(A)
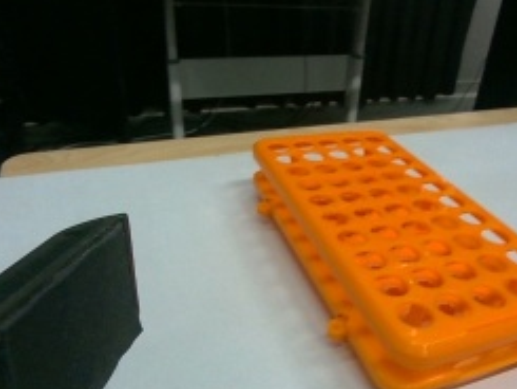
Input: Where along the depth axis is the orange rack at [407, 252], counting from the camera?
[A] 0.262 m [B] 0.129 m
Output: A
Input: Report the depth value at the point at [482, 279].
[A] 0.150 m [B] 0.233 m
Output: B
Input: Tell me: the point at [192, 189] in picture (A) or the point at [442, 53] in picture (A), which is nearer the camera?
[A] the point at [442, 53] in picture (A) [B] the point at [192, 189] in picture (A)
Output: B
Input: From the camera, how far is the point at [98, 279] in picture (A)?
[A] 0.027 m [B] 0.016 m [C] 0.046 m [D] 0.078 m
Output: D
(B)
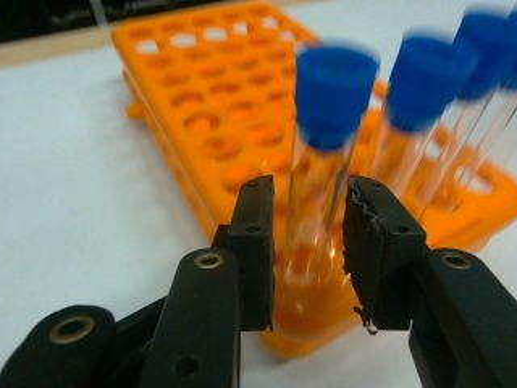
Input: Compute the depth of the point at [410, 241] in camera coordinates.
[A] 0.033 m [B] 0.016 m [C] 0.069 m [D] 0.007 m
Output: C
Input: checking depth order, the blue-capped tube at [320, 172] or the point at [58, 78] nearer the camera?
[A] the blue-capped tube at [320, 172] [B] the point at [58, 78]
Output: A
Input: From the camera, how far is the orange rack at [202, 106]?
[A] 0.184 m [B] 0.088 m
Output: A
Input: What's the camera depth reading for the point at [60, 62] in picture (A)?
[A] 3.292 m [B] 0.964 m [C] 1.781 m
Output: C
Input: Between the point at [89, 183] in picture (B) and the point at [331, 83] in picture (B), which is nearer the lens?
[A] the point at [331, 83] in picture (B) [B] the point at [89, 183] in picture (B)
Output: A
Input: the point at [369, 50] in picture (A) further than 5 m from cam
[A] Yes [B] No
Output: B
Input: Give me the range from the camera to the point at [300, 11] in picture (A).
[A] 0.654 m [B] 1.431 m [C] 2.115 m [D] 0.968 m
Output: C
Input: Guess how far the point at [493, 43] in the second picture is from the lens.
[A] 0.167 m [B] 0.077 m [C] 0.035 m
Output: B
